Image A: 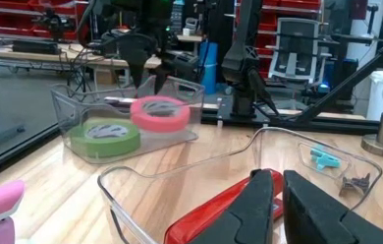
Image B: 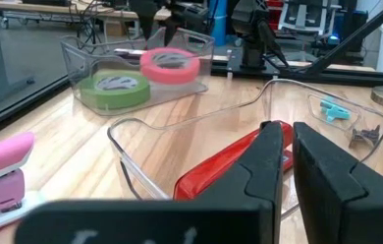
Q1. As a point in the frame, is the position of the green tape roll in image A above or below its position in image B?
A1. below

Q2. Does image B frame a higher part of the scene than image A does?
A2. no

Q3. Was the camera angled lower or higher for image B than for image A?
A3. lower

